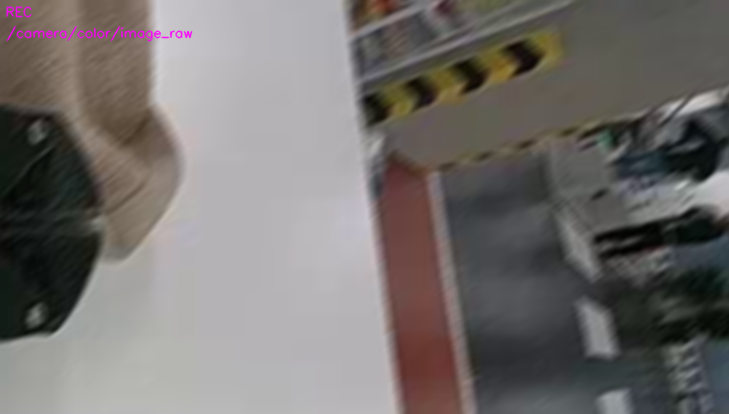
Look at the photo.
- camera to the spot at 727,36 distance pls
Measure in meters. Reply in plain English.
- Maybe 2.24 m.
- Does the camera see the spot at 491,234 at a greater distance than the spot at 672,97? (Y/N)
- Y.
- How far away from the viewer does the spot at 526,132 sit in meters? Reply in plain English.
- Its depth is about 2.80 m.
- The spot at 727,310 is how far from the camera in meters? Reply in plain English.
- 11.51 m.
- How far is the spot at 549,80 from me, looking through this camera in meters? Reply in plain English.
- Depth: 2.39 m.
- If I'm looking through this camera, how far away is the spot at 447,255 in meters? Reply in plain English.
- The depth is 3.22 m.
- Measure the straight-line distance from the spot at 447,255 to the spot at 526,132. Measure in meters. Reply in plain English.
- It comes to 0.75 m.
